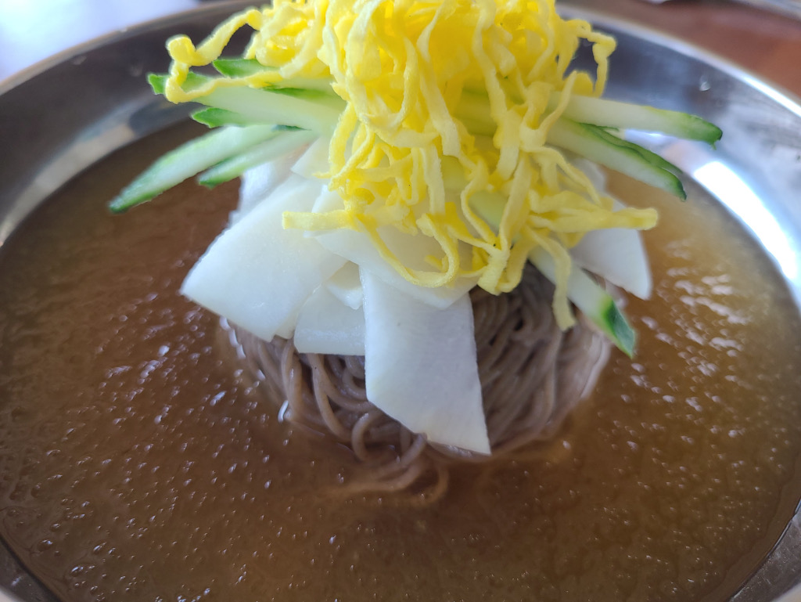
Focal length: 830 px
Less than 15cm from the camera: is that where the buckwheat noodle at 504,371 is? No
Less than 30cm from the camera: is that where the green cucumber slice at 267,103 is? Yes
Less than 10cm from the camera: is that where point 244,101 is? No
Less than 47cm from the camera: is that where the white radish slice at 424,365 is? Yes
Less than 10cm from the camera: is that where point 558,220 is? No
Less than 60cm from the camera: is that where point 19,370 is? Yes
